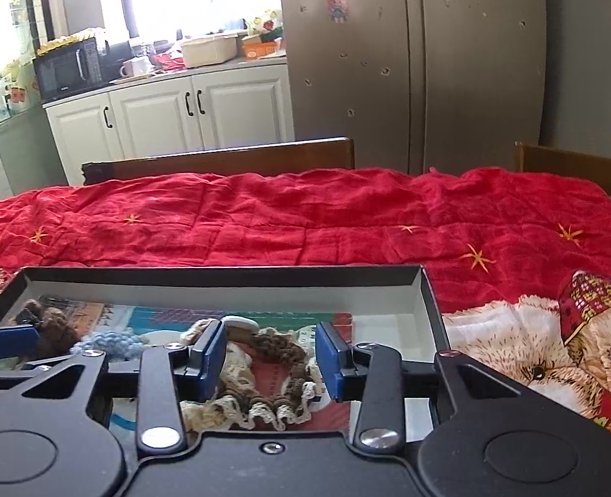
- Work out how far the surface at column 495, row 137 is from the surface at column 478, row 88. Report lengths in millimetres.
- 185 millimetres
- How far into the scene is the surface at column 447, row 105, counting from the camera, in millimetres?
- 1116 millimetres
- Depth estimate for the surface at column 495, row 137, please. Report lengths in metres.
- 1.153 metres
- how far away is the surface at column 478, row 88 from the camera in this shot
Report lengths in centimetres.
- 107.2 centimetres
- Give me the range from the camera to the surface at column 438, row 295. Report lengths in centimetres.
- 25.8 centimetres
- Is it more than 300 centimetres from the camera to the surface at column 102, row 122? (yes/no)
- No
